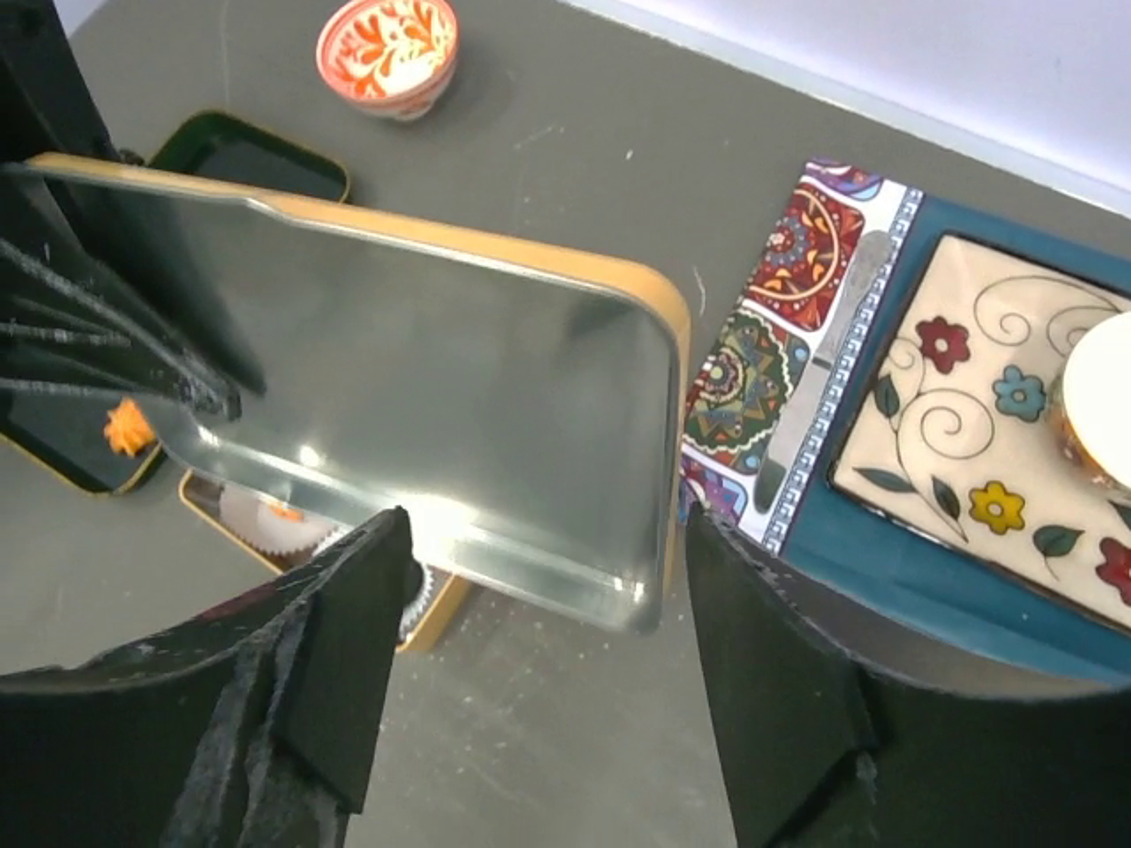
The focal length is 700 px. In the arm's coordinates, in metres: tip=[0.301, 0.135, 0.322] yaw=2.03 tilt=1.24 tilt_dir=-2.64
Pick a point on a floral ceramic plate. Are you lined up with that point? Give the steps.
Floral ceramic plate: at (948, 451)
Spot straight below the gripper: (568, 566)
Gap right in the image ≈ 0.221 m
Gap up in the image ≈ 0.111 m
Image right, in the arm's axes = (cos(yaw), sin(yaw)) = (cos(2.03), sin(2.03)) = (-0.443, 0.896)
Image up, in the arm's axes = (-sin(yaw), cos(yaw)) = (-0.896, -0.443)
Move = gap right × image right + gap up × image up = 0.221 × (-0.443, 0.896) + 0.111 × (-0.896, -0.443) = (-0.197, 0.149) m
New position = tip + move = (0.301, 0.135) + (-0.197, 0.149) = (0.104, 0.284) m
Distance to move = √((-0.197)² + 0.149²) = 0.247 m
Lined up (within 0.02 m)? 0.247 ≥ 0.02, so no
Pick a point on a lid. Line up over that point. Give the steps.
Lid: at (1098, 401)
Spot straight below the gripper: (568, 566)
Gap right in the image ≈ 0.281 m
Gap up in the image ≈ 0.120 m
Image right, in the arm's axes = (cos(yaw), sin(yaw)) = (cos(2.03), sin(2.03)) = (-0.443, 0.896)
Image up, in the arm's axes = (-sin(yaw), cos(yaw)) = (-0.896, -0.443)
Move = gap right × image right + gap up × image up = 0.281 × (-0.443, 0.896) + 0.120 × (-0.896, -0.443) = (-0.232, 0.199) m
New position = tip + move = (0.301, 0.135) + (-0.232, 0.199) = (0.069, 0.334) m
Distance to move = √((-0.232)² + 0.199²) = 0.306 m
Lined up before the move (within 0.02 m)? 0.306 ≥ 0.02, so no
